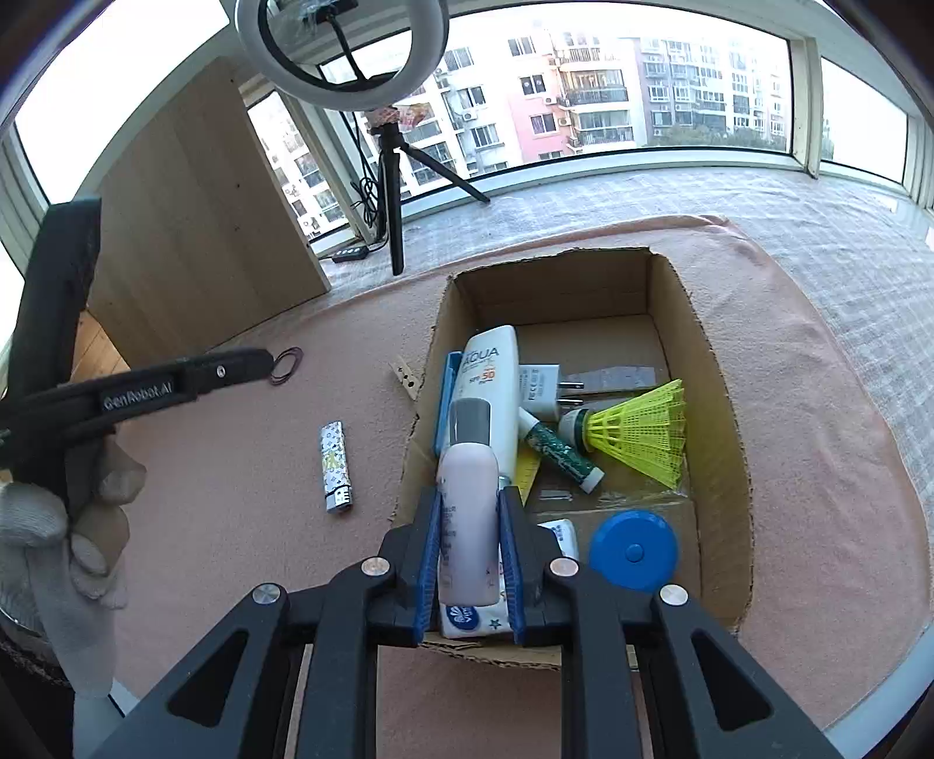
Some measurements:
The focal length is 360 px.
* **d(the cardboard box at (x=578, y=309), the yellow-green shuttlecock at (x=643, y=431)):** 0.140 m.
* **the small white bottle at (x=468, y=470) real width:** 0.017 m.
* **the cardboard box at (x=578, y=309) distance to camera:** 0.276 m.
* **which farther the small white bottle at (x=468, y=470) vs the yellow-green shuttlecock at (x=643, y=431):** The yellow-green shuttlecock.
